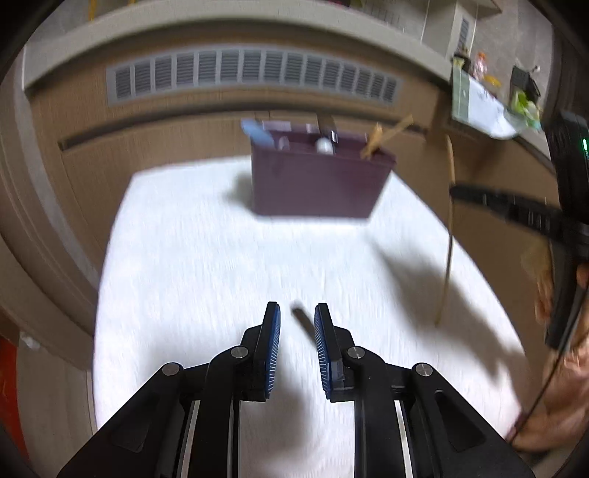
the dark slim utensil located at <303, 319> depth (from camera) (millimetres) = 205
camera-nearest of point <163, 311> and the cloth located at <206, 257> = point <163, 311>
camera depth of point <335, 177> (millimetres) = 259
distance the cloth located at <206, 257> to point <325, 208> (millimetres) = 162
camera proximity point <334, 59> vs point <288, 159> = point <288, 159>
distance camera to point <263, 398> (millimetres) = 65
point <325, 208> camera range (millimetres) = 295
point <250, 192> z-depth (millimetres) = 333
